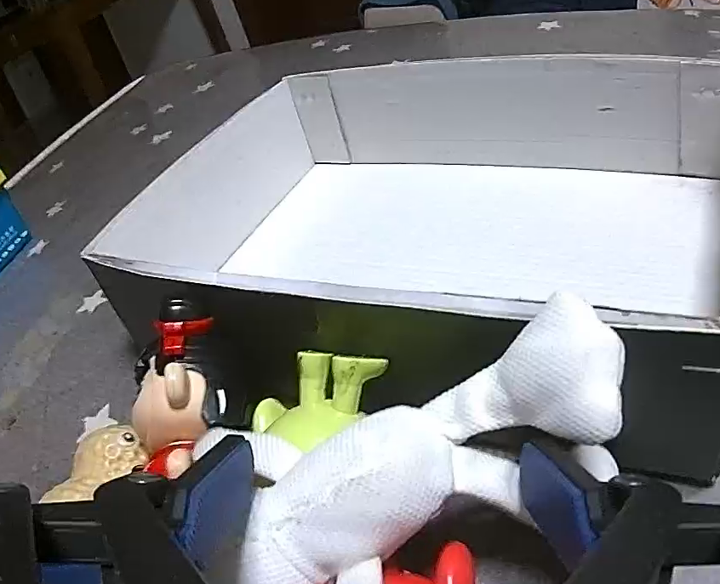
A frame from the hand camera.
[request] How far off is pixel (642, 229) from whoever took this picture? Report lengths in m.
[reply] Around 0.290 metres.
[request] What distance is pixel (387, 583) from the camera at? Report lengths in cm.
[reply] Estimated at 16.0 centimetres.
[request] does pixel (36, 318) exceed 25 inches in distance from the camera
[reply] No.
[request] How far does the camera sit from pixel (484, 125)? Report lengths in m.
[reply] Close to 0.353 metres.
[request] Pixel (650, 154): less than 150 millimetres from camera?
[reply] No.
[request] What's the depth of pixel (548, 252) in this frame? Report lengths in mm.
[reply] The depth is 297 millimetres.
